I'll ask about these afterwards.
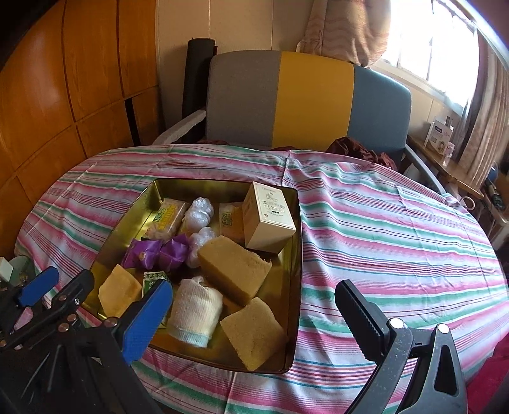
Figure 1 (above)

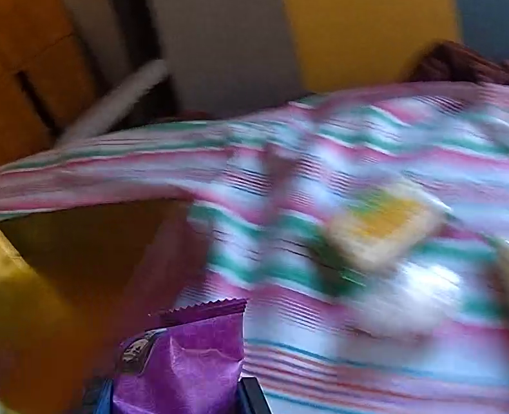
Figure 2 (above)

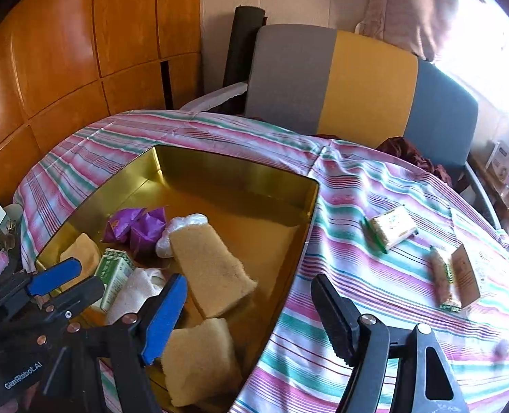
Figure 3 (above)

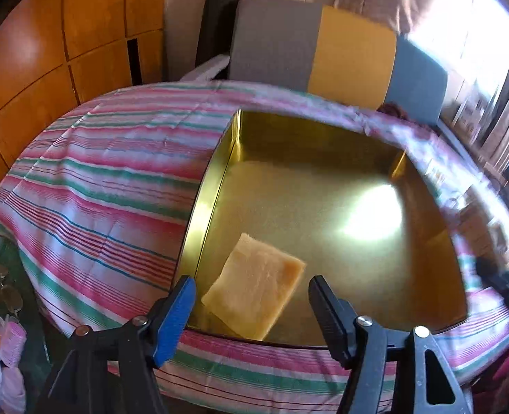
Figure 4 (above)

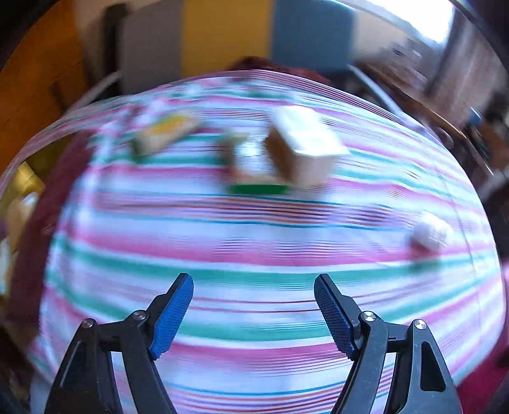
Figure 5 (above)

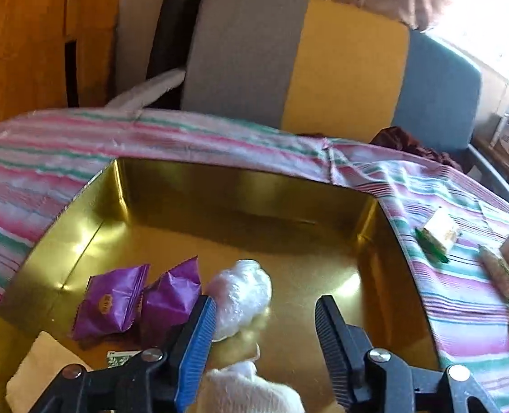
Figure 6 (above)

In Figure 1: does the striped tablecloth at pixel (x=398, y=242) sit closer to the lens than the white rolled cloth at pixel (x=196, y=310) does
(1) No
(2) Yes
1
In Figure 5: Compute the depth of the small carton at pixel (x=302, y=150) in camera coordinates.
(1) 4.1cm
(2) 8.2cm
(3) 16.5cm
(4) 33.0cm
3
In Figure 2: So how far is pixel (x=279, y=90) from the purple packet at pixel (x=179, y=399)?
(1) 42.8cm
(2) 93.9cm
2
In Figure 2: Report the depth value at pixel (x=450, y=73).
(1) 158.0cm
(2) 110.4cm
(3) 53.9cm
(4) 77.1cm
3
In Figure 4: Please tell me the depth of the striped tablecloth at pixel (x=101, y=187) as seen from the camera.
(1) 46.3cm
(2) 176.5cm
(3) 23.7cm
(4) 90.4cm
3
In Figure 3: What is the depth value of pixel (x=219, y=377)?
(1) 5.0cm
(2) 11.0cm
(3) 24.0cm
2
